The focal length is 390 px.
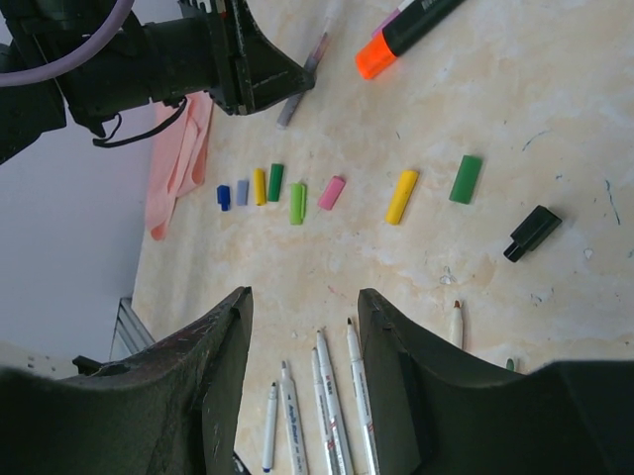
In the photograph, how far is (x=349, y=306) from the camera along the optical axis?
32.5 centimetres

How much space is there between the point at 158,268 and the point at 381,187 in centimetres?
50.1

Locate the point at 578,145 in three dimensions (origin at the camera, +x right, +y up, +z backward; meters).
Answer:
(0.142, 0.052, -0.209)

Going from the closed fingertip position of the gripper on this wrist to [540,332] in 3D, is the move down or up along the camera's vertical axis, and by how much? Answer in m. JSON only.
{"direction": "down", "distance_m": 0.031}

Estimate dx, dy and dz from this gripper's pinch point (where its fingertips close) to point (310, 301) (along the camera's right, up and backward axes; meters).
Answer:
(-0.002, -0.036, -0.214)

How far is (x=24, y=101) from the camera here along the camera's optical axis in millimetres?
259

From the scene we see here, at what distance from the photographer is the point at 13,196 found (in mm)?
677

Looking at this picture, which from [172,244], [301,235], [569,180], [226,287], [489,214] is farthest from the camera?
[172,244]

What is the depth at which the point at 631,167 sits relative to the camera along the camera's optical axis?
19.0 cm

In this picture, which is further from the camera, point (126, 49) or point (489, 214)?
point (126, 49)

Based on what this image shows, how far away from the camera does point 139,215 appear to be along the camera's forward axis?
32.11 inches

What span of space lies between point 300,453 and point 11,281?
2.185 ft

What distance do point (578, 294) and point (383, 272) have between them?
131mm

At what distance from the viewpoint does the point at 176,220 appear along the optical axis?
63.7cm

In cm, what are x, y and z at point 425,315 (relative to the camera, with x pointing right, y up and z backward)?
(7.5, -5.2, -26.9)

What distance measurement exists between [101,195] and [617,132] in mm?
812

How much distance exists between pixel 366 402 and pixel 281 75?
0.968ft

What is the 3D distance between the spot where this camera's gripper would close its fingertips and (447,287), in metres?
0.14

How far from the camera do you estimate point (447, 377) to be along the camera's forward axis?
2.55 inches

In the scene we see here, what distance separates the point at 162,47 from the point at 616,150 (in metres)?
0.31

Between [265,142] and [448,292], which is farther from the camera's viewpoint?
[265,142]

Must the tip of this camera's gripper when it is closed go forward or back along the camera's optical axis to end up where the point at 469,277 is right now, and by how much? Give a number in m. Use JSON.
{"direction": "forward", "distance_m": 0.099}

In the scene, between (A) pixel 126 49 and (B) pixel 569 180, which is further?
(A) pixel 126 49

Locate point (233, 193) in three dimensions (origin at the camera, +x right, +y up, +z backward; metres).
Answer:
(-0.107, 0.061, -0.498)

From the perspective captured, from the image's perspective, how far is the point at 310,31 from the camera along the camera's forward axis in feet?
1.34

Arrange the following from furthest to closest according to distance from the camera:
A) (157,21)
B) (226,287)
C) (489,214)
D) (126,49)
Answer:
1. (157,21)
2. (226,287)
3. (126,49)
4. (489,214)

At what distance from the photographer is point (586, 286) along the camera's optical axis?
0.20 meters
